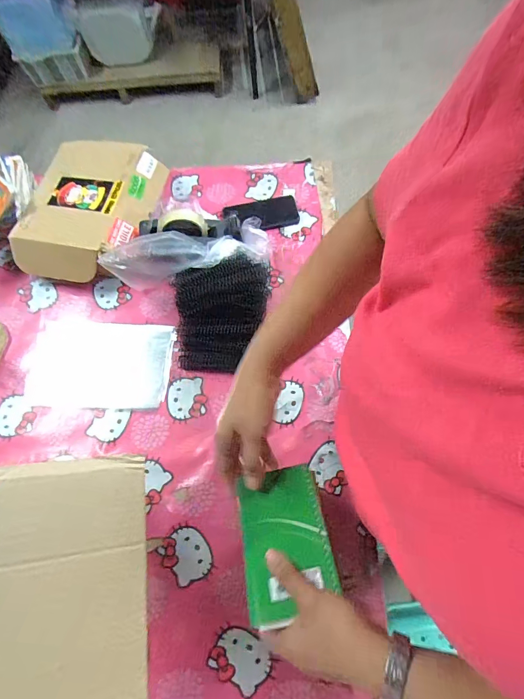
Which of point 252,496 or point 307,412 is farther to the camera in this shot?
point 307,412

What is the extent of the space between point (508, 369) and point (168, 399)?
0.581m

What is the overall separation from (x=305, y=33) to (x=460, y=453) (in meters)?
2.018

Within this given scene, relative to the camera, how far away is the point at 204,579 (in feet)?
1.832

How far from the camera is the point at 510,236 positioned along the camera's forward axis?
0.169 meters

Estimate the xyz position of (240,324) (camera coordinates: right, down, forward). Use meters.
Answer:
(-0.041, -0.046, 0.669)

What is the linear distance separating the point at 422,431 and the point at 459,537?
6.5 centimetres

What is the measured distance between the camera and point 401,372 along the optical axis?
0.222 meters

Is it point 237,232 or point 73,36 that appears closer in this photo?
point 237,232

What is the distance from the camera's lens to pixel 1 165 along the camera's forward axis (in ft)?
2.460

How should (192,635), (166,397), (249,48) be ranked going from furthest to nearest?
1. (249,48)
2. (166,397)
3. (192,635)

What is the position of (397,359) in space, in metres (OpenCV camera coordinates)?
(0.085, 0.006, 0.226)

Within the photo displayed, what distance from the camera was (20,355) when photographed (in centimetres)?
71.4

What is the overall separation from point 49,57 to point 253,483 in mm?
2248

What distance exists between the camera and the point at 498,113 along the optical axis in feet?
0.563

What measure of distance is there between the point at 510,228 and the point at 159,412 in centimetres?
60.5

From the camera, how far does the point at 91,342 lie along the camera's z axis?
72.4cm

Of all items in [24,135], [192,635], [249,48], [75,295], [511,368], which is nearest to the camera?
[511,368]

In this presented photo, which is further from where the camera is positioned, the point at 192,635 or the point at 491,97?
the point at 192,635

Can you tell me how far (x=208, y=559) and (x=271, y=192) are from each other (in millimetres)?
751

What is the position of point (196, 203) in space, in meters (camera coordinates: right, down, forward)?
(-0.148, -0.329, 0.811)

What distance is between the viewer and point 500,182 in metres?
0.170

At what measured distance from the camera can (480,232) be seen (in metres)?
0.178
